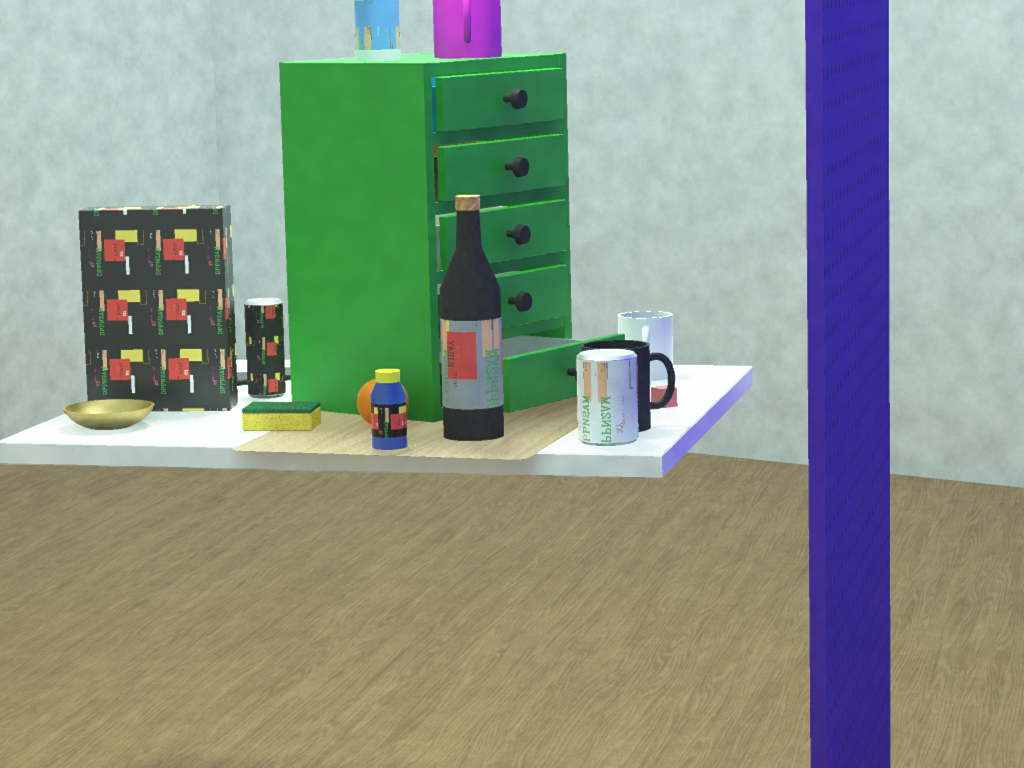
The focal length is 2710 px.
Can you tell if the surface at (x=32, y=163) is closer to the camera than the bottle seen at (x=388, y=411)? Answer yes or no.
no
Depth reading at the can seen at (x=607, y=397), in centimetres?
around 329cm
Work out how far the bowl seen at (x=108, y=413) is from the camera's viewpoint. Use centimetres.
around 347cm
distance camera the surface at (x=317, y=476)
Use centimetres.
around 663cm
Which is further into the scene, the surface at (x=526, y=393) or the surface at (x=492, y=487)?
the surface at (x=492, y=487)
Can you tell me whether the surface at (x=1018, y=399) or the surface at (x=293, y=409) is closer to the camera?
the surface at (x=293, y=409)
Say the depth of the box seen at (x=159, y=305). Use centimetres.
around 362cm
